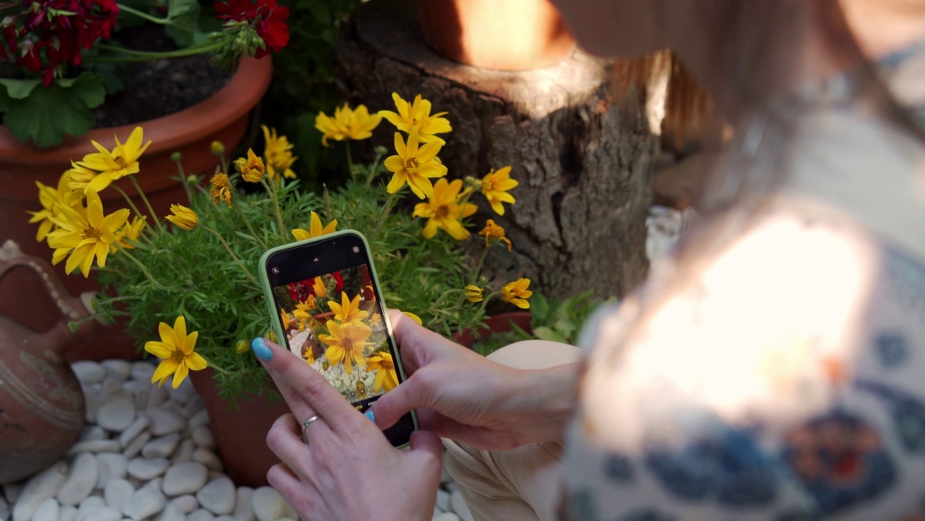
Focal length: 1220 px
which nearer the point at 899,175 or the light green phone case:
The point at 899,175.
point-to-point distance the light green phone case @ 371,270–the smartphone @ 336,317:
3.6 cm.
measured depth of the smartphone:
73.9 cm.
distance from camera to the terracotta flower pot @ 240,430:
89.7 cm.
farther target (the point at 19,352, the point at 741,426):
The point at 19,352.
est. distance the point at 899,175 to the terracotta flower pot @ 240,430:
54.1 cm.
the point at 0,331 z-depth:
89.8 cm.
